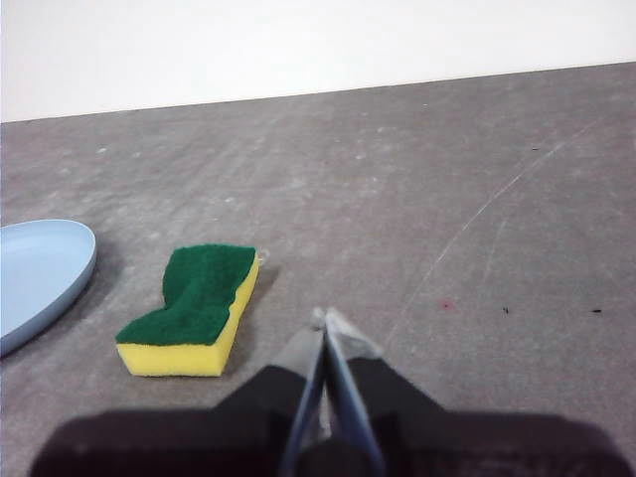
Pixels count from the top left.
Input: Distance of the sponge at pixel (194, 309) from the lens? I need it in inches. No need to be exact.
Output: 11 in
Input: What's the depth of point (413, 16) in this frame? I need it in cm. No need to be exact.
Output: 68 cm
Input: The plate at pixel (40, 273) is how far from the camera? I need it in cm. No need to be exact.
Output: 40 cm
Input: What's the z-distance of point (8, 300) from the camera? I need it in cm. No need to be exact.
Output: 38 cm
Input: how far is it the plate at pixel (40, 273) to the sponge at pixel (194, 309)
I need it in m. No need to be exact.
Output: 0.21 m
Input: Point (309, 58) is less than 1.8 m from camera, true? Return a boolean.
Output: True
